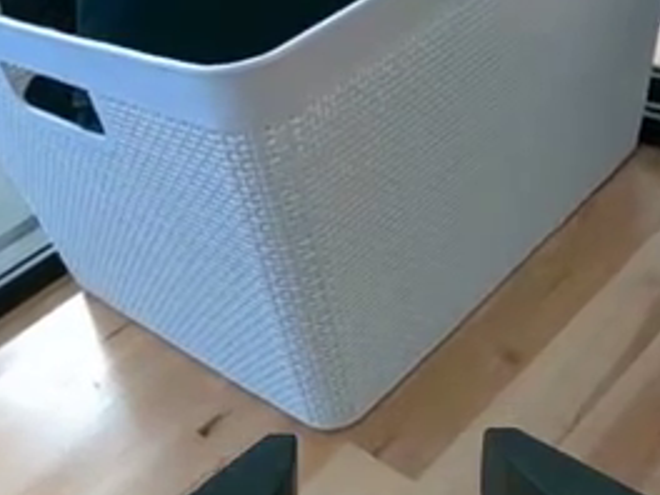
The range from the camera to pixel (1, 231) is 95.5 inches.
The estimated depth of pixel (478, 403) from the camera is 17.0 inches.
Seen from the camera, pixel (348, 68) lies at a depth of 12.8 inches.
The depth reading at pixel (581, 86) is 18.9 inches.
